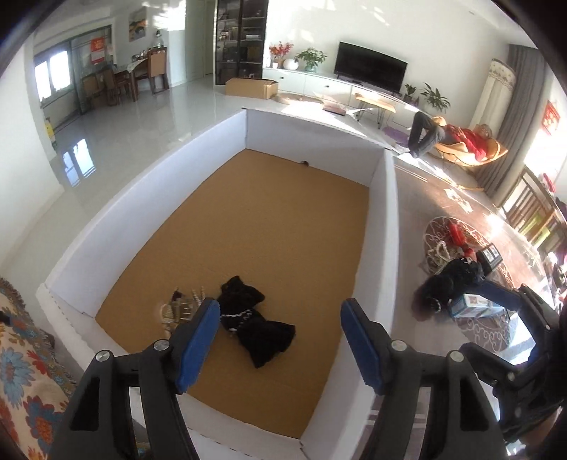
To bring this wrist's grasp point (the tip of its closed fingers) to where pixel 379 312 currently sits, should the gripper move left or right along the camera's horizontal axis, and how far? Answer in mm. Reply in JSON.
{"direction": "right", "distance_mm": 78}

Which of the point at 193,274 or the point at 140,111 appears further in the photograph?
the point at 140,111

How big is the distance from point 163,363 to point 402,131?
306.5 cm

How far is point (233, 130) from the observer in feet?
1.235

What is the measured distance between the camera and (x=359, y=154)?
0.364m

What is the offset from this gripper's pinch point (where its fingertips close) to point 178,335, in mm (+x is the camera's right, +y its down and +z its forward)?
(-42, 4, -50)

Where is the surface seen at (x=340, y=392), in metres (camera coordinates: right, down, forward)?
(0.050, 0.118, 0.141)

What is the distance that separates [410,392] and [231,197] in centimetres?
34.4

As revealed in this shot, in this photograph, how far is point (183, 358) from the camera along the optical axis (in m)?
0.068

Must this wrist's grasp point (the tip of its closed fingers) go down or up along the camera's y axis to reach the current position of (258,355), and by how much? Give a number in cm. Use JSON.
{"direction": "down", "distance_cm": 7.7}

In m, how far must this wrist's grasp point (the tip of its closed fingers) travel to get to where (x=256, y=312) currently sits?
0.107

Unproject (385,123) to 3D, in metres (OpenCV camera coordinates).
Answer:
(1.344, -1.543, 2.189)

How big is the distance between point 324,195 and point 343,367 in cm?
28.5

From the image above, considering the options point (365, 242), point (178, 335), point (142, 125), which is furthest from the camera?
point (142, 125)

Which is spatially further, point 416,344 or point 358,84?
point 358,84

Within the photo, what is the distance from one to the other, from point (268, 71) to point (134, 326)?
125.40 inches

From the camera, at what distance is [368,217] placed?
1.124 ft

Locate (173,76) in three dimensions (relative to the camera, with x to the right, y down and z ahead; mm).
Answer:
(-1941, -3143, 2767)

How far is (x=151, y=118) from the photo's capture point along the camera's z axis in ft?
6.653

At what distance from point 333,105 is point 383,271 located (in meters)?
2.881

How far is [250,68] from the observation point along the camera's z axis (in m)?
2.279

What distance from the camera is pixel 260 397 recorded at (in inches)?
7.03

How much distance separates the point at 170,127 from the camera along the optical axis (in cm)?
180.7

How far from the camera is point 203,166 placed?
1.123 ft

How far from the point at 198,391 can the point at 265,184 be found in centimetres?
33.1

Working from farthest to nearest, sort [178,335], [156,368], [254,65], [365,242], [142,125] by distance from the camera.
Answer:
[254,65]
[142,125]
[365,242]
[178,335]
[156,368]

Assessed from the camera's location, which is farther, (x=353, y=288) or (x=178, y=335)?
(x=353, y=288)
